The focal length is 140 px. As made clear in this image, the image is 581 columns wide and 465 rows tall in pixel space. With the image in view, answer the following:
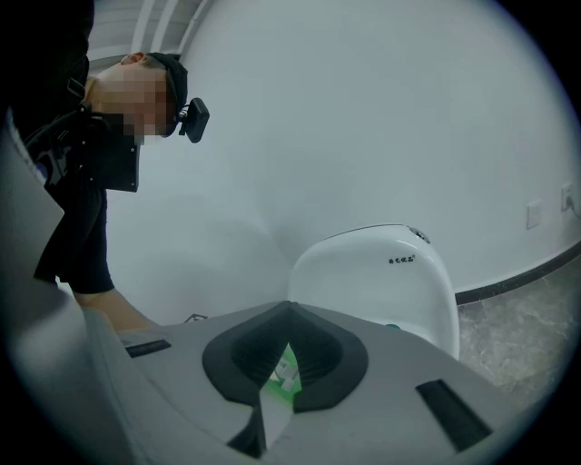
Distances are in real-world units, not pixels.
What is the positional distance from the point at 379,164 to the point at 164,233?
3.301 feet

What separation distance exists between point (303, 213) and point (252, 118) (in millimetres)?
606

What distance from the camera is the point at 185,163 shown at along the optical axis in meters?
0.67

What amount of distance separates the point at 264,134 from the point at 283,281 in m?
0.91

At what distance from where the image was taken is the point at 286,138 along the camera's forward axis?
0.58 meters

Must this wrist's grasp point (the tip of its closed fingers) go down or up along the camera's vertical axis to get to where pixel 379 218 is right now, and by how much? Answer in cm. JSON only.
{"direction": "up", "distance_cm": 11.3}

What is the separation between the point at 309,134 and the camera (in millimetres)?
533

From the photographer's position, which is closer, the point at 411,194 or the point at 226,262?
the point at 411,194

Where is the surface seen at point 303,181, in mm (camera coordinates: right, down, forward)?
(63, -247, 638)

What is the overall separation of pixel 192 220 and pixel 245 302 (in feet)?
1.79

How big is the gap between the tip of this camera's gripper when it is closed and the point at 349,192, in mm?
566

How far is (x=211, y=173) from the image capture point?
780 millimetres

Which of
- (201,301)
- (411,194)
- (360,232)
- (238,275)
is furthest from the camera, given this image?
(238,275)

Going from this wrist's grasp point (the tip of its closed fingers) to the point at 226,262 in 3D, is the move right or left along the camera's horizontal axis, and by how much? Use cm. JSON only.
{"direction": "left", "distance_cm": 34.7}

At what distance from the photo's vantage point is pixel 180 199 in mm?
615

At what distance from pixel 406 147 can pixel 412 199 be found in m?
0.20

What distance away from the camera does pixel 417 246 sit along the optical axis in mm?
229

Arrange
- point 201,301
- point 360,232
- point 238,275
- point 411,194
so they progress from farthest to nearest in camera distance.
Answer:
1. point 238,275
2. point 201,301
3. point 411,194
4. point 360,232

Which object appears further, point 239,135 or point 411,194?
point 239,135

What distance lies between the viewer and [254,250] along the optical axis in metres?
0.84

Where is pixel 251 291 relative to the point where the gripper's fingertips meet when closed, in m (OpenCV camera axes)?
(-0.223, 0.296, 0.654)

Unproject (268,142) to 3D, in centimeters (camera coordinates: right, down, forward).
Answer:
(-11.6, -46.8, 63.3)

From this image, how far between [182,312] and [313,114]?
3.547 ft

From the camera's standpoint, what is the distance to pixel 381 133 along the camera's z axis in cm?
40.0

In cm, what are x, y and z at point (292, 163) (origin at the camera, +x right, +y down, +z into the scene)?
(1.0, -33.1, 62.3)

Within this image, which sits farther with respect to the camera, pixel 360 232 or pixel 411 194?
pixel 411 194

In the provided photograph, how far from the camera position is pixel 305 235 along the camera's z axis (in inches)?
30.56
